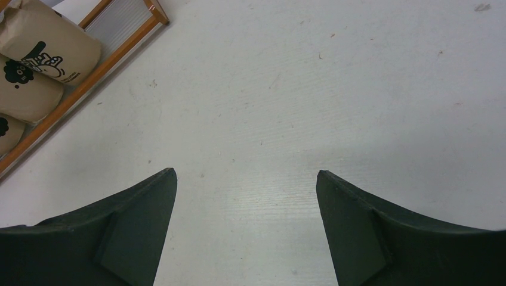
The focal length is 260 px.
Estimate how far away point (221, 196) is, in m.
0.29
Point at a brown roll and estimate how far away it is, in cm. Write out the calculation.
Pixel: (45, 42)
Opposite edges: (34, 70), (60, 16)
Apparent span = √((60 − 34)² + (70 − 16)²) = 60 px
Actual span ≈ 9.4 cm
Distance from the camera = focal length × actual span ÷ apparent span = 260 × 9.4 ÷ 60 = 40.7 cm
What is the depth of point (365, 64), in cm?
26.4
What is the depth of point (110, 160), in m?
0.39
